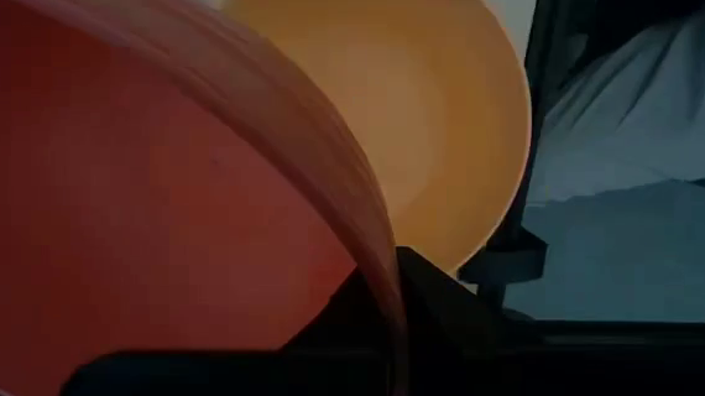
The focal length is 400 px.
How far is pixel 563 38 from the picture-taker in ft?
0.782

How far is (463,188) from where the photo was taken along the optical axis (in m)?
0.215

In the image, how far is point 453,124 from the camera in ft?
0.712

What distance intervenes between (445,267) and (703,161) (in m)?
0.498

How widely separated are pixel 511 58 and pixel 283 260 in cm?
13.3

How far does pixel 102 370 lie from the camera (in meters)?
0.035

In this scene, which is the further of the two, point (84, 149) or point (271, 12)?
point (271, 12)

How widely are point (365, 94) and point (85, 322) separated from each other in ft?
0.544

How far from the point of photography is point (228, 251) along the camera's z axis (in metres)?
0.137

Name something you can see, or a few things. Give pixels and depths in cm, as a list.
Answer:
- orange bowl [428,104]: 22.1 cm

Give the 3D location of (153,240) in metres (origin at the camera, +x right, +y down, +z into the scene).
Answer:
(-0.068, 0.015, 0.137)

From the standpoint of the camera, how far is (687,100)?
0.473m

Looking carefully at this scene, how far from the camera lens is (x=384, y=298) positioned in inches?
2.77

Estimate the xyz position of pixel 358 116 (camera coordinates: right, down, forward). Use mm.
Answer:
(3, -46, 228)

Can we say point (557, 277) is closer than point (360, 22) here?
No

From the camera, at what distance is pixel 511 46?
0.174 meters

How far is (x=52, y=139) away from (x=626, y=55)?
0.606 m

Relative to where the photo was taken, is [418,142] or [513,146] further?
[418,142]
